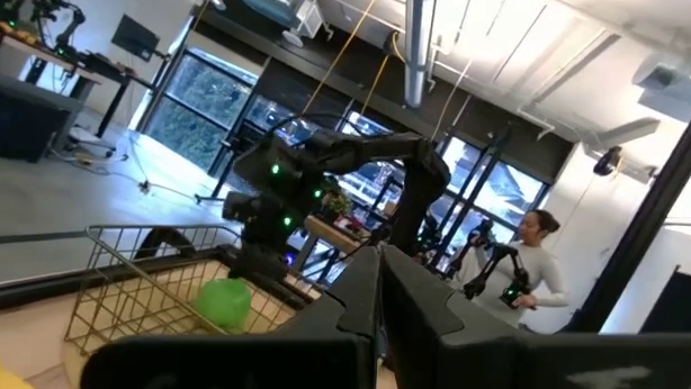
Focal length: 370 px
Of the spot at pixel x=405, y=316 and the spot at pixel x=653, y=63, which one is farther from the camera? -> The spot at pixel x=653, y=63
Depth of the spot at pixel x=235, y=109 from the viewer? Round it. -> 5.0 metres
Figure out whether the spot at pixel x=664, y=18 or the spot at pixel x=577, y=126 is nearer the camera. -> The spot at pixel x=664, y=18
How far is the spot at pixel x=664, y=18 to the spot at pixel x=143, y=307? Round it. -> 3.5 metres
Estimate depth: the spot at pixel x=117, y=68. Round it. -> 3.5 metres
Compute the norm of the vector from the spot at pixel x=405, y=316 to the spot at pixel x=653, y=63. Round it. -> 3.5 metres
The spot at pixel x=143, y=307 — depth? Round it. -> 0.5 metres
